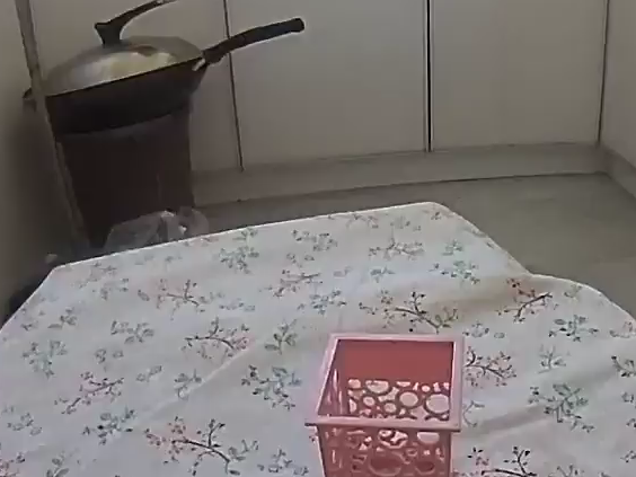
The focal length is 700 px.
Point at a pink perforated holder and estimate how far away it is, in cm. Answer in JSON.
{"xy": [390, 394], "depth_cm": 40.8}
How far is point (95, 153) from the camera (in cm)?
107.7
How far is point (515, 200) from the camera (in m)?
1.464
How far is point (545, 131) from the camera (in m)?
1.492
